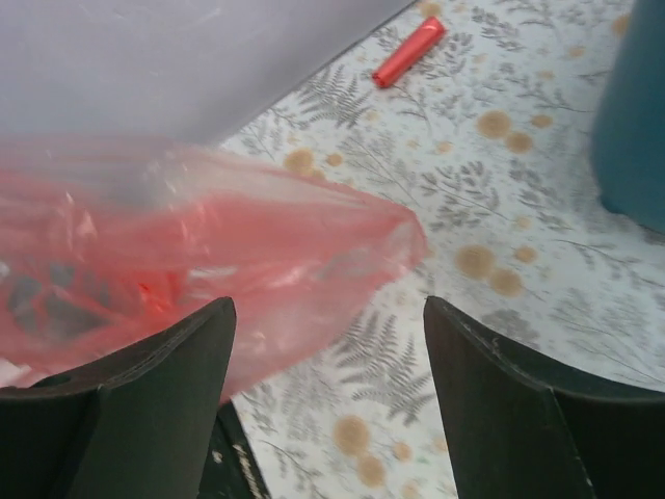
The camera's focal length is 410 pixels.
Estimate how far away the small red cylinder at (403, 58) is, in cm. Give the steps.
Physical span ≈ 12.0 cm
Opposite edges: (377, 85), (439, 23)
Apparent span = √((439 − 377)² + (85 − 23)²) = 88 px
Distance from the camera = focal length × physical span / apparent span = 410 × 12.0 / 88 = 55.9 cm
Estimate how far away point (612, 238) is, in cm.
43.0
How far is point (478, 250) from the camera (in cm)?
46.9
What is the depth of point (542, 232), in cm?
45.4
